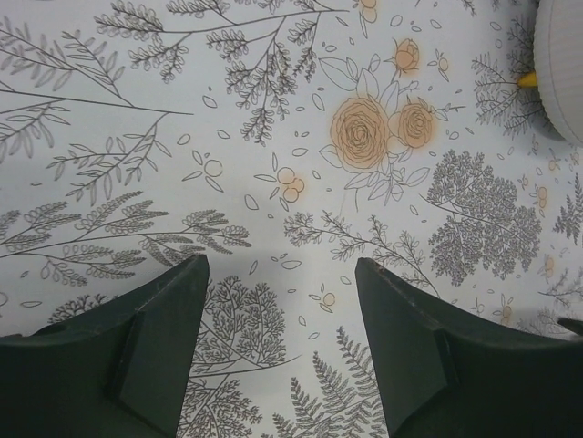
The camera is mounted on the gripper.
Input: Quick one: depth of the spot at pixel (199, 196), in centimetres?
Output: 16.2 centimetres
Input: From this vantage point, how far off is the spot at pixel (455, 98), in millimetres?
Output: 225 millimetres
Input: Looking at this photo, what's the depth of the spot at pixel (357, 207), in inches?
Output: 7.9 inches
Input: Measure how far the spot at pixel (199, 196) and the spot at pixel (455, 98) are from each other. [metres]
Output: 0.173 metres
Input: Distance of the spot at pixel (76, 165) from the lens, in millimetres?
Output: 140 millimetres
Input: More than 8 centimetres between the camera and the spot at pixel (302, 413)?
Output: Yes
